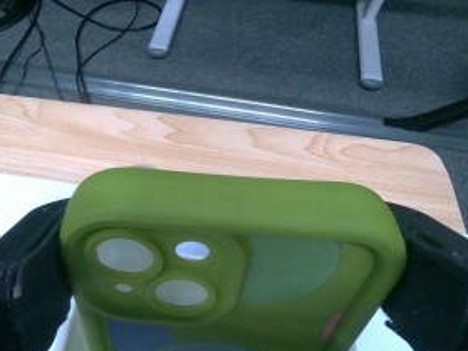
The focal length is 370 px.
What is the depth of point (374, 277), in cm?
7.6
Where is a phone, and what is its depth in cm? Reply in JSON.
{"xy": [235, 272], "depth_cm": 7.7}
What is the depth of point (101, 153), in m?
0.31
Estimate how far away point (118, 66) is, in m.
1.29
